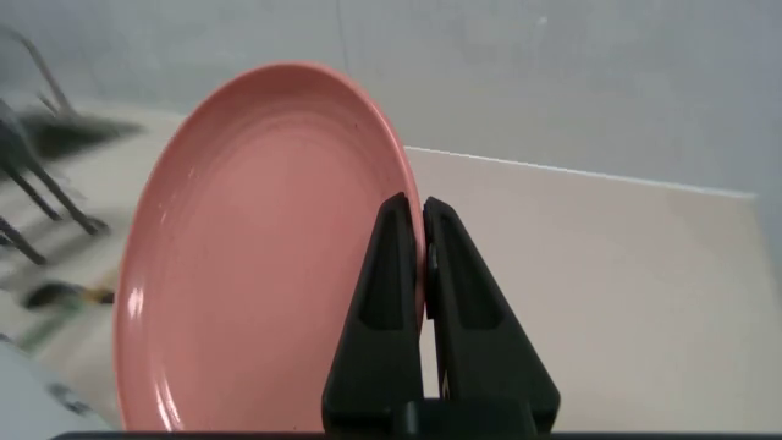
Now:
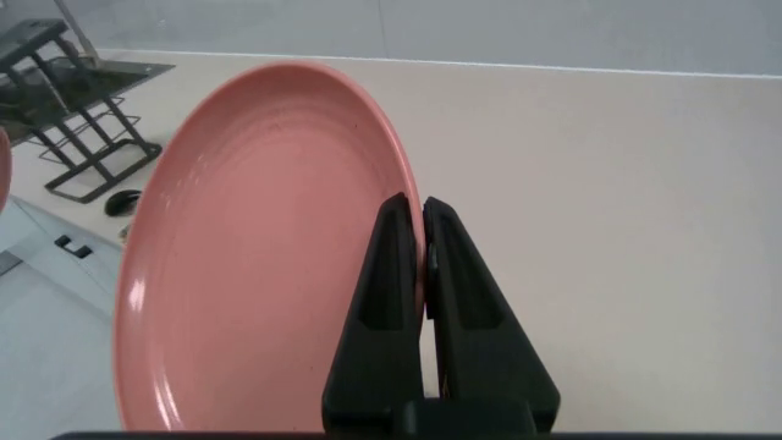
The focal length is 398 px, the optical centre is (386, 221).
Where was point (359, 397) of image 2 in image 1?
on the gripper
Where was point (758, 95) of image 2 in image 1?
[728, 216]
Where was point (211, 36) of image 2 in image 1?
[187, 100]
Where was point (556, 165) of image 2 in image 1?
[514, 288]
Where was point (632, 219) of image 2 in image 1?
[593, 369]
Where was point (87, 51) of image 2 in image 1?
[62, 105]
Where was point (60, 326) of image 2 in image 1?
out of view
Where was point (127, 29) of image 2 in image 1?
[106, 86]
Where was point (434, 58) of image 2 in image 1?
[404, 141]
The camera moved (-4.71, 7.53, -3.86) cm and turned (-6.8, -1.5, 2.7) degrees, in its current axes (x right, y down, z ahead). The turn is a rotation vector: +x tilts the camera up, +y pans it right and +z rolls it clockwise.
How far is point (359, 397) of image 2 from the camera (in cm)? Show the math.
Match in image 1: it moves with the camera, so can't triangulate
Depth ~ 6.5 cm
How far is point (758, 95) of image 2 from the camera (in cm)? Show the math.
Match in image 1: (728, 216)
Lens distortion: too large to triangulate
Depth ~ 46.7 cm
